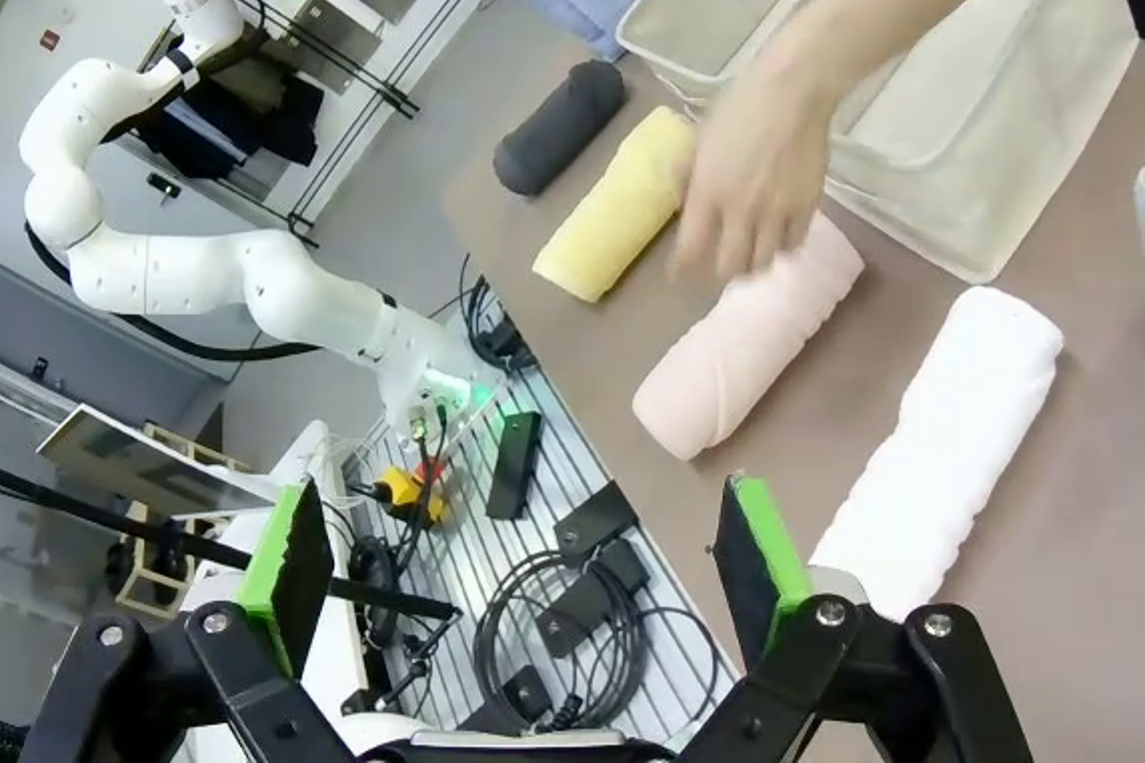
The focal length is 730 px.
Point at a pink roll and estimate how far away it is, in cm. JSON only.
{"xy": [715, 373], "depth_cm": 54.4}
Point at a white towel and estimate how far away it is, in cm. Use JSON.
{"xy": [977, 391], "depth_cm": 36.7}
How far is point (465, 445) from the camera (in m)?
1.085
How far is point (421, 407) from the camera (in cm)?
110.3
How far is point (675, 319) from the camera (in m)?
0.688
